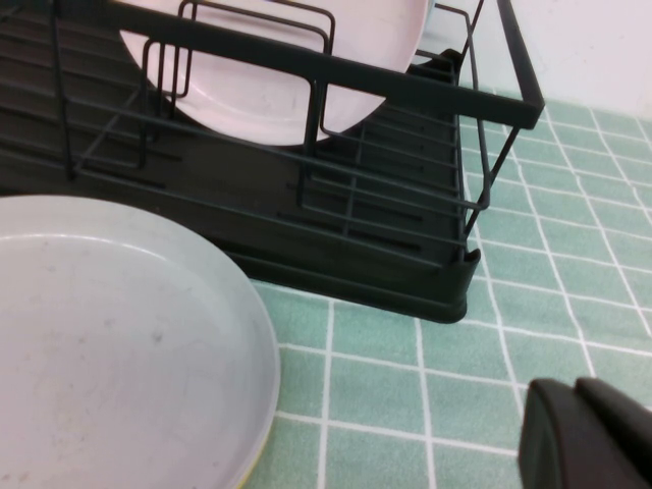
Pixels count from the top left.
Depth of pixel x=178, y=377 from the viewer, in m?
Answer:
0.272
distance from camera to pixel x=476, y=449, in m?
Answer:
0.290
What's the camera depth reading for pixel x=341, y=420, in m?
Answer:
0.286
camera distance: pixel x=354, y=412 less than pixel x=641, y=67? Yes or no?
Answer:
Yes
